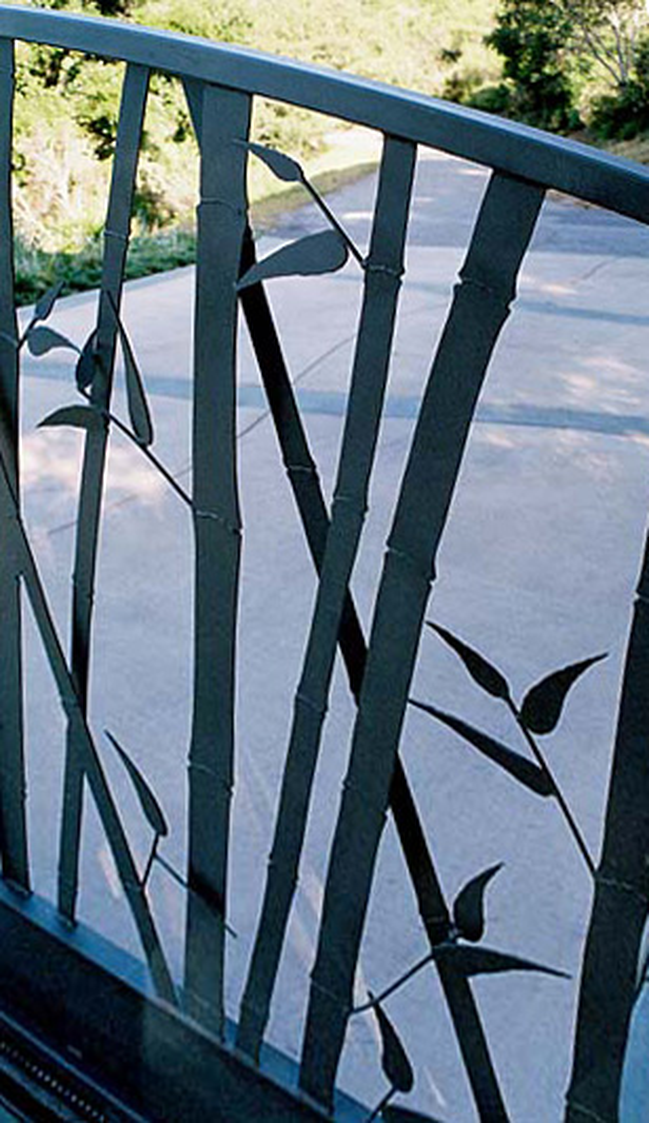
(1) What's the distance from my viewpoint to the metal leaf cutout located at (133, 386) in m?
Solution: 1.92 m
(2) What's the distance from my viewpoint to the vertical metal bar located at (218, 542) in m?
Solution: 1.96 m
(3) What's the distance from my viewpoint to the spot at pixel (7, 635) in m?
Solution: 2.32 m
(4) What's the distance from my viewpoint to the spot at pixel (1, 641) in m?
Solution: 2.33 m
(5) What's the distance from my viewpoint to the spot at pixel (626, 203) in m?
Solution: 1.53 m
(6) What's the distance from my viewpoint to the spot at pixel (357, 481) in m?
Solution: 1.79 m
(7) how far is the vertical metal bar located at (218, 542) from the metal leaf cutout located at (133, 386) in real life
Use m.
Solution: 0.21 m
